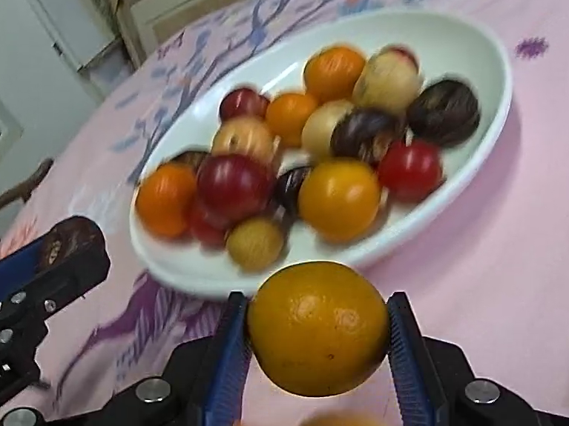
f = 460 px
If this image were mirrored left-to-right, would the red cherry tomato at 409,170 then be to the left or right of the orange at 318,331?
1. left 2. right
1
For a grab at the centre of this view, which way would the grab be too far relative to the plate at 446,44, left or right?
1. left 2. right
1
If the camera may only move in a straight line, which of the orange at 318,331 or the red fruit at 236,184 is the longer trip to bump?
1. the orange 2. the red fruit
2
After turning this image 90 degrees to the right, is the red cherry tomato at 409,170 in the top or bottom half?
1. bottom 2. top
1
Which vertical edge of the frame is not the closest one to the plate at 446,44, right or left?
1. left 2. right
1
